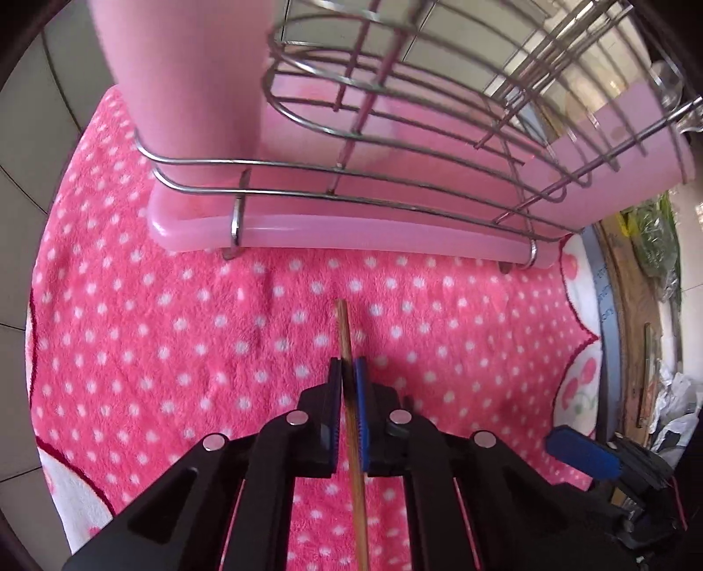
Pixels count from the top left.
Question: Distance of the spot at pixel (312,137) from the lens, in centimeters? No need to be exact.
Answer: Approx. 12 centimeters.

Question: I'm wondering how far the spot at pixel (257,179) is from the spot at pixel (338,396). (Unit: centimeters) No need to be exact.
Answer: Approx. 10 centimeters.

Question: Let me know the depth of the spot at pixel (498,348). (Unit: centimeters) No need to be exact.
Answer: Approx. 16 centimeters.

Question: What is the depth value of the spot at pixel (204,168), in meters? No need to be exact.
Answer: Approx. 0.09 meters.

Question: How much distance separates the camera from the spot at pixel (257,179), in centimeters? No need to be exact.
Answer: Approx. 10 centimeters.

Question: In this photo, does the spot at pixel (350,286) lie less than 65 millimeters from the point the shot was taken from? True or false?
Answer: False.

